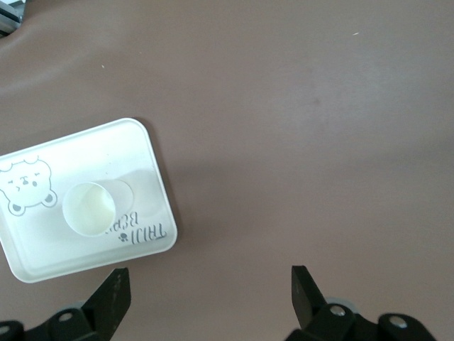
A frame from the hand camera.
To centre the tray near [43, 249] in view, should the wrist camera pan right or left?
left
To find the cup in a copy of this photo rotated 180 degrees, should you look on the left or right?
right
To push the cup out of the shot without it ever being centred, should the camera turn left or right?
right
